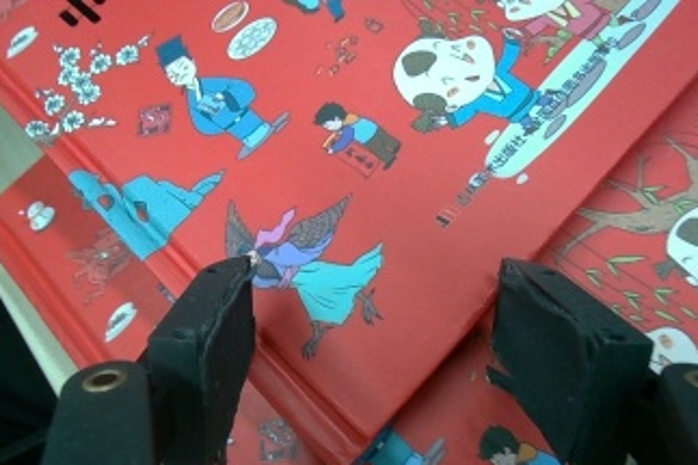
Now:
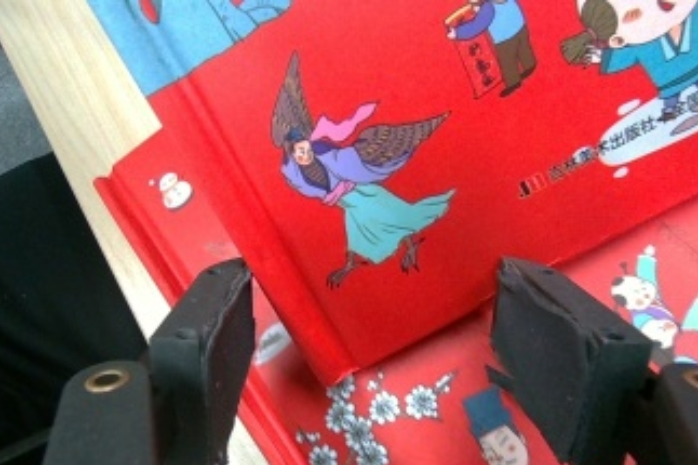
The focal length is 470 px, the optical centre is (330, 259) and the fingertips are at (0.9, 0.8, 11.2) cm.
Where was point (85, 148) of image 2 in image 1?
out of view
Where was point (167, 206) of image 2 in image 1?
[34, 229]
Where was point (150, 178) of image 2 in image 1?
[21, 209]
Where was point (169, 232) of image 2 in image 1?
[36, 250]
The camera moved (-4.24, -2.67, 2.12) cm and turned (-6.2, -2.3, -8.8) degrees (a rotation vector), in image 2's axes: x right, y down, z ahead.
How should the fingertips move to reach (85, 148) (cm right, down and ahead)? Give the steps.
Same point in image 1: out of view, so can't triangulate
Estimated depth ≈ 18.9 cm
Right of the camera = (x - centre x) * depth / focal length = (85 - 330) * 18.9 / 470 = -9.9 cm
Down from the camera = (y - centre y) * depth / focal length = (148 - 259) * 18.9 / 470 = -4.5 cm
From the fingertips = (right, down, depth) - fingertips = (-9.9, -4.5, 18.9) - (0.9, 0.8, 11.2) = (-10.8, -5.3, 7.7) cm
Between the fingers? no
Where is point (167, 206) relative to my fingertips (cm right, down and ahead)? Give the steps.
Same point in image 1: (34, 229)
Lens distortion: small
With the camera's turn undone = (34, 229) rotated by (6.2, 2.3, 8.8) degrees = (67, 135)
Disparity in x = 67 - 167 = -100 px
Pixels from centre = 67 - 330 = -263 px
Depth = (focal length * move right - pixels from centre * move ahead) / disparity = (470 * (-4.24) - (-263) * 2.12) / (-100) = (-1992.8 - (-557.56)) / (-100) = -1435.24 / (-100) = 14.4 cm
Right of the camera = (x - centre x) * depth / focal length = (167 - 330) * 14.4 / 470 = -5.0 cm
Down from the camera = (y - centre y) * depth / focal length = (206 - 259) * 14.4 / 470 = -1.6 cm
From the fingertips = (right, down, depth) - fingertips = (-5.0, -1.6, 14.4) - (0.9, 0.8, 11.2) = (-5.9, -2.4, 3.2) cm
Between the fingers? no
